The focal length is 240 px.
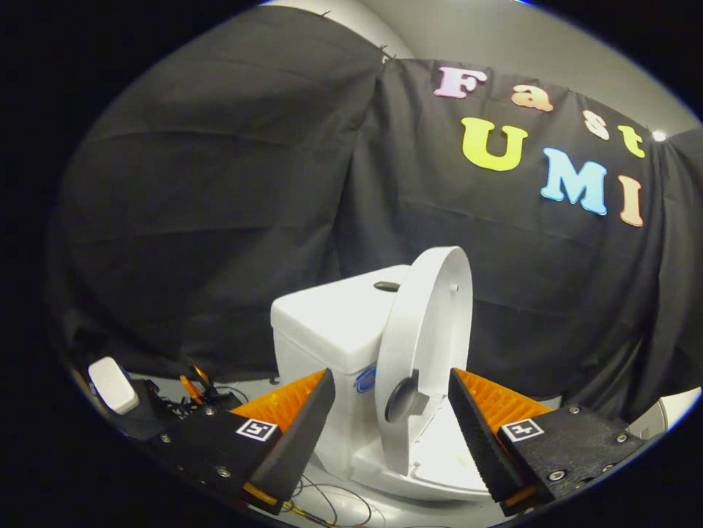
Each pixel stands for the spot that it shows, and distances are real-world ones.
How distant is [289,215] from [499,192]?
89.7 centimetres

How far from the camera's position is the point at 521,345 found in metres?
0.804

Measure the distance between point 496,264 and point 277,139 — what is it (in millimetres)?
1083

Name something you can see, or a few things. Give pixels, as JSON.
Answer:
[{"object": "small white plastic toy toilet", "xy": [337, 366]}, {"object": "round white lid", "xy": [428, 345]}, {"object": "small grey knob", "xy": [403, 400]}, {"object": "little dark button", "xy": [387, 286]}]

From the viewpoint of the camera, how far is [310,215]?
101.1 centimetres

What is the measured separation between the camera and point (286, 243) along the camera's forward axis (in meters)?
0.967

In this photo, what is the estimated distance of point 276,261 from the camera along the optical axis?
952 millimetres

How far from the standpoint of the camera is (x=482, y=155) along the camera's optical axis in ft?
2.905

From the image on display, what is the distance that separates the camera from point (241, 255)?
851mm

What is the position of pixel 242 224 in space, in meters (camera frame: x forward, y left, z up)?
(0.831, 0.415, 0.168)

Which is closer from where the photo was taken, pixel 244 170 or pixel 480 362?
pixel 244 170

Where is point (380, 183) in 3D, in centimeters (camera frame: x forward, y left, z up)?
(105.8, -12.1, 42.9)

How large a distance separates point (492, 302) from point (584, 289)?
0.461m

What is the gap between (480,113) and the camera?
0.881 metres

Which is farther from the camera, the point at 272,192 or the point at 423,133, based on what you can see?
the point at 423,133

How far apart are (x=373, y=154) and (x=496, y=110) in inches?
29.19

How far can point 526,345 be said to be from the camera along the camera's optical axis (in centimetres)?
79.4
